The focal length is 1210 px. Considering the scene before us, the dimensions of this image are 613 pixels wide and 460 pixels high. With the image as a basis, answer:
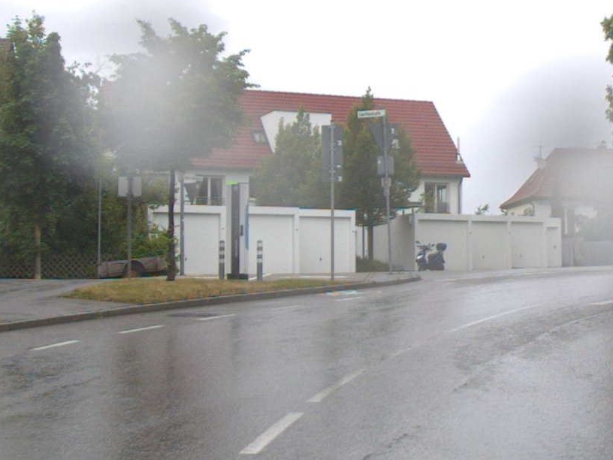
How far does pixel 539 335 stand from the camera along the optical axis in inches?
532

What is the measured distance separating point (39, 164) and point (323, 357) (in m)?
28.8

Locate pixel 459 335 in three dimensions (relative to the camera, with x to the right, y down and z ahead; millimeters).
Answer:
(1720, 1135, 13618)

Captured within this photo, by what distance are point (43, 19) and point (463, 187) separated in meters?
32.6

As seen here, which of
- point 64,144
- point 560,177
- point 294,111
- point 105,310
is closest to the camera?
point 105,310

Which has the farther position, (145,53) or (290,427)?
(145,53)

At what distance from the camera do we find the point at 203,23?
22598 millimetres

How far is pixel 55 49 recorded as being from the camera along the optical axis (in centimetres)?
4005

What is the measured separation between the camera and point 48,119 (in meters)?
39.5

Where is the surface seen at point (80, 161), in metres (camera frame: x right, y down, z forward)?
(-7.18, -2.09, 39.76)

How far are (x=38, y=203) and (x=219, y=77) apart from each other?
19107 millimetres

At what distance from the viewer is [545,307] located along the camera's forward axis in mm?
17234

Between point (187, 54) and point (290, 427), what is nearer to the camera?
point (290, 427)

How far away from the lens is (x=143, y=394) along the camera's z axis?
31.9 ft

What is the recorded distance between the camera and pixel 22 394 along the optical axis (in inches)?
387

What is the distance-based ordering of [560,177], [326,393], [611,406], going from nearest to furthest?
[611,406] → [326,393] → [560,177]

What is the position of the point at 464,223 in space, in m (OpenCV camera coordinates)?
(7.53, -0.27, 57.47)

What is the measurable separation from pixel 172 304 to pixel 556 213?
190 ft

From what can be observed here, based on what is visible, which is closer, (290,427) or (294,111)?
(290,427)

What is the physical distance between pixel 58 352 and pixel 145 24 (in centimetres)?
1085

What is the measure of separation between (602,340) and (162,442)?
682 centimetres

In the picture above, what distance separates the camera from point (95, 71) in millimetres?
61462

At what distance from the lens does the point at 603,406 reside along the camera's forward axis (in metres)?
8.68
